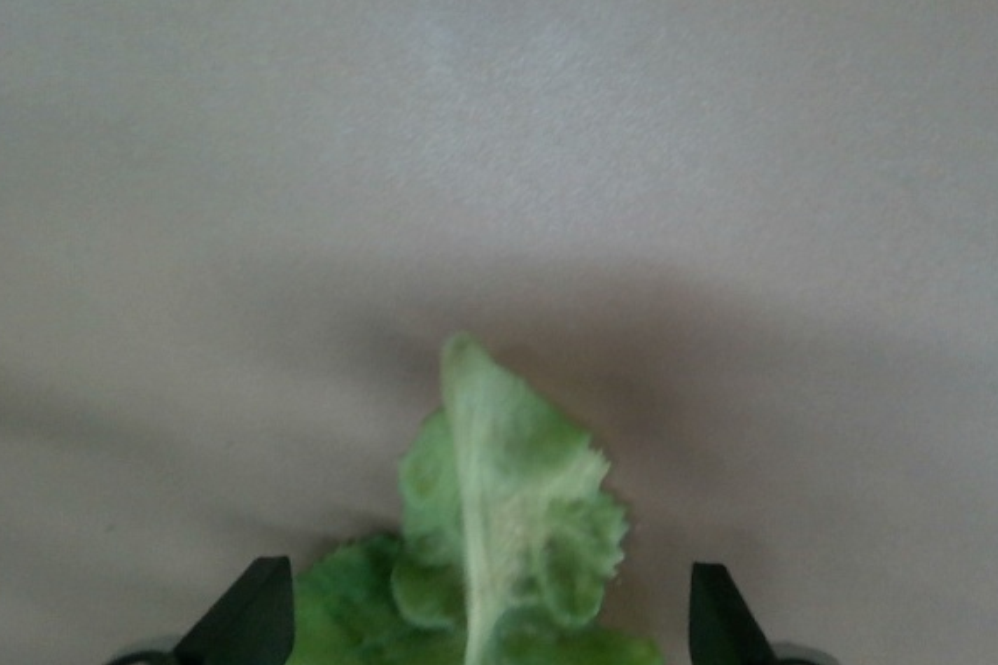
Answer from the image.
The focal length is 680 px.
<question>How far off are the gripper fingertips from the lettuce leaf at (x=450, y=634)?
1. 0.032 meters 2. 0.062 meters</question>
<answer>1.</answer>
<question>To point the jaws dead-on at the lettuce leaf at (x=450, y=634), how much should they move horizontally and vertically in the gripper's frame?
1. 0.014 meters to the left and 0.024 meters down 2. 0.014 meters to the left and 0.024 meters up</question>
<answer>1.</answer>
